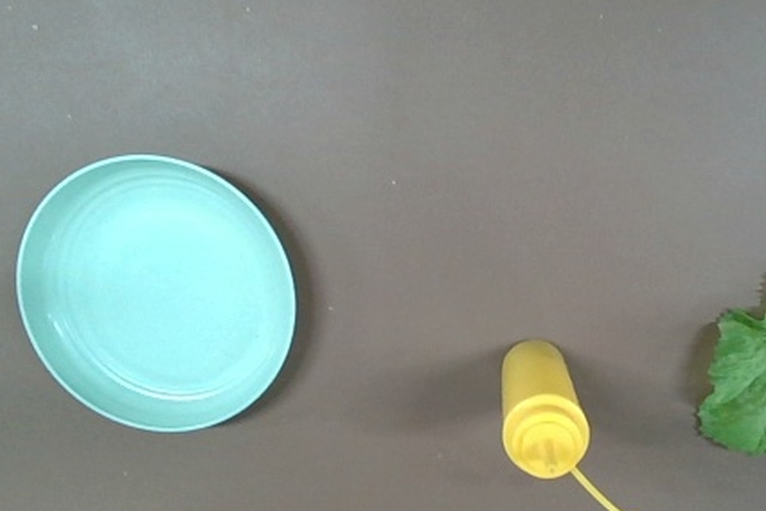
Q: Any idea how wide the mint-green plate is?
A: approximately 19.8 centimetres
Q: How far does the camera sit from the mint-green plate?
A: approximately 50.9 centimetres
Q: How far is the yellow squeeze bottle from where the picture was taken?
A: approximately 36.9 centimetres
